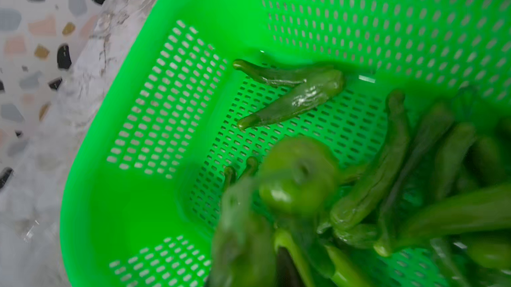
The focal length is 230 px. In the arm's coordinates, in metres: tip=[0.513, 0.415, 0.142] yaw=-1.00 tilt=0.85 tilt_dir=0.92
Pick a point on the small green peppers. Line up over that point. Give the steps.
Small green peppers: at (288, 99)
Spot straight below the gripper: (302, 237)
Offset right in the picture ~ -0.003 m
Offset up in the picture ~ 0.110 m
Picture right, in the arm's axes = (cos(yaw), sin(yaw)) = (cos(-1.00), sin(-1.00)) = (0.540, -0.841)
Picture up, in the arm's axes = (-sin(yaw), cos(yaw)) = (0.841, 0.540)
Move = offset right * picture right + offset up * picture up = -0.003 * (0.540, -0.841) + 0.110 * (0.841, 0.540) = (0.091, 0.062) m
Goal = tip + move = (0.513, 0.415) + (0.091, 0.062) = (0.604, 0.477) m
Distance to move = sqrt(0.091**2 + 0.062**2) = 0.110 m
Lined up to begin with (within 0.02 m)? 0.110 >= 0.02, so no
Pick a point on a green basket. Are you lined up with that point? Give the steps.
Green basket: at (146, 37)
Spot straight below the gripper: (302, 237)
Offset right in the picture ~ -0.101 m
Offset up in the picture ~ 0.144 m
Picture right, in the arm's axes = (cos(yaw), sin(yaw)) = (cos(-1.00), sin(-1.00)) = (0.540, -0.841)
Picture up, in the arm's axes = (-sin(yaw), cos(yaw)) = (0.841, 0.540)
Move = offset right * picture right + offset up * picture up = -0.101 * (0.540, -0.841) + 0.144 * (0.841, 0.540) = (0.067, 0.163) m
Goal = tip + move = (0.513, 0.415) + (0.067, 0.163) = (0.580, 0.578) m
Distance to move = sqrt(0.067**2 + 0.163**2) = 0.176 m
Lined up (within 0.02 m)? 0.176 >= 0.02, so no
